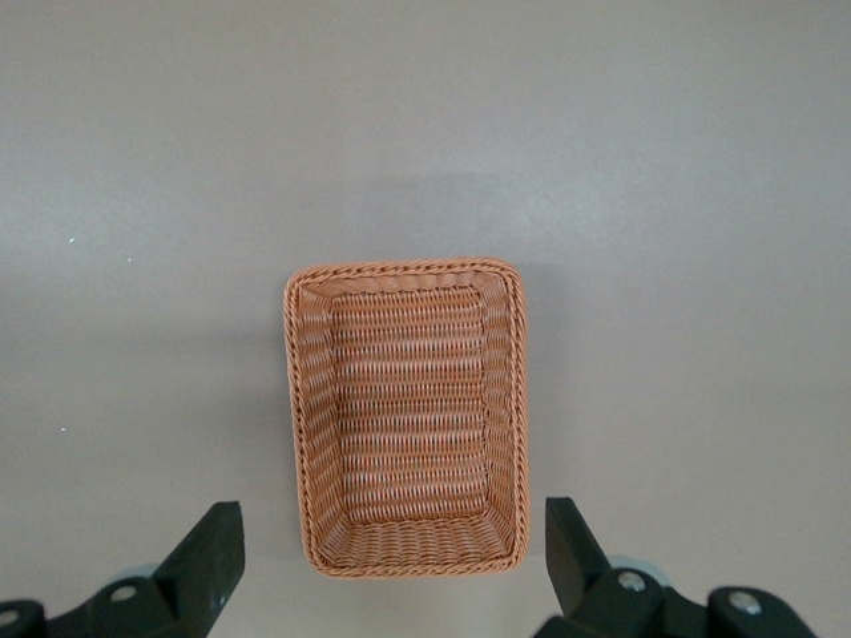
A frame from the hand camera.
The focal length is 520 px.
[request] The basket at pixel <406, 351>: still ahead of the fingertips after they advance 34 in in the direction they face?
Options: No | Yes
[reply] No
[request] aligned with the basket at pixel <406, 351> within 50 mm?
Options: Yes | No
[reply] Yes
